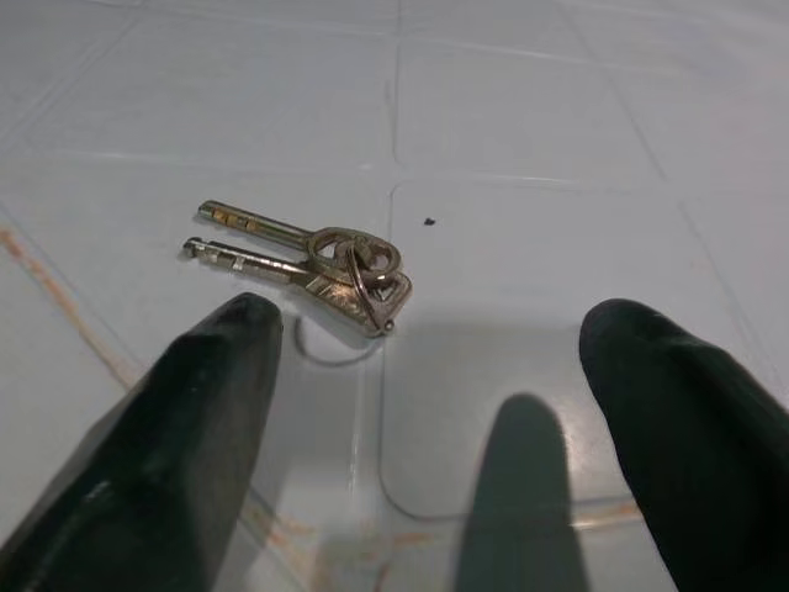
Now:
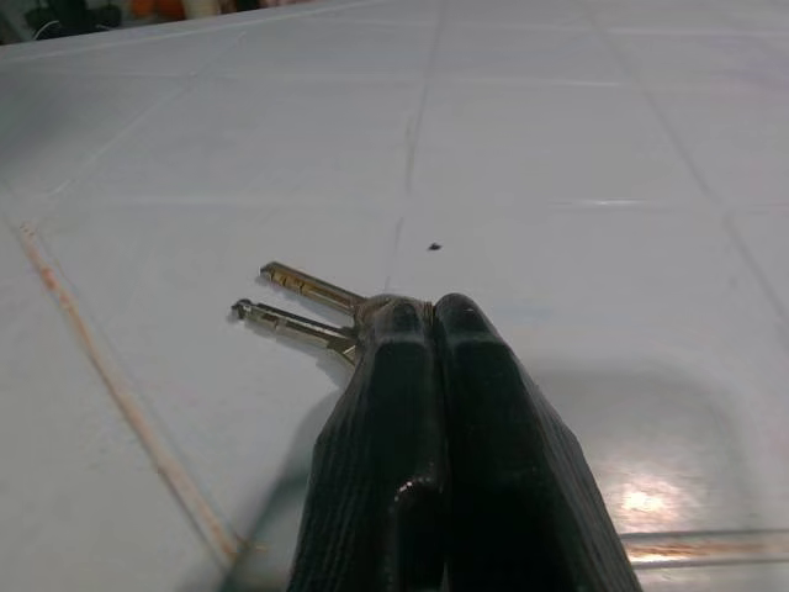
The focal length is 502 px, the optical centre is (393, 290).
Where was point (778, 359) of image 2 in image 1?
[727, 334]
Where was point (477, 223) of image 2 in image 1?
[465, 198]
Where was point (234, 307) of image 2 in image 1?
moved
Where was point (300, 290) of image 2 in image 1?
moved
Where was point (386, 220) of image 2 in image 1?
[377, 189]
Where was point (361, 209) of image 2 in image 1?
[350, 176]
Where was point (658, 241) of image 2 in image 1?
[626, 222]
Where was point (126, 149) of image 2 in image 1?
[77, 91]
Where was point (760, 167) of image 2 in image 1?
[702, 154]
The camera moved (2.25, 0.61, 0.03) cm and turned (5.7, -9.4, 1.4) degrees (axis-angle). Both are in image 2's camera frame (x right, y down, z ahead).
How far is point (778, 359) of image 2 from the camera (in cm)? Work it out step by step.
Match in image 1: (727, 334)
Lens distortion: small
Without the rotation = (727, 334) rotated by (-5.7, 9.4, -1.4) degrees = (870, 384)
Parallax in x = 870 - 778 = 92 px
Pixels from centre = 870 - 393 = 477 px
Depth = (focal length * move right - pixels from centre * move ahead) / parallax = (502 * 2.25 - 477 * 0.03) / 92 = (1129.5 - 14.31) / 92 = 1115.19 / 92 = 12.1 cm
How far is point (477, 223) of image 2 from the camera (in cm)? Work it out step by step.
Match in image 1: (465, 198)
Lens distortion: small
Without the rotation = (465, 198) rotated by (-5.7, 9.4, -1.4) degrees = (549, 244)
Parallax in x = 549 - 477 = 72 px
Pixels from centre = 549 - 393 = 156 px
Depth = (focal length * move right - pixels from centre * move ahead) / parallax = (502 * 2.25 - 156 * 0.03) / 72 = (1129.5 - 4.68) / 72 = 1124.82 / 72 = 15.6 cm
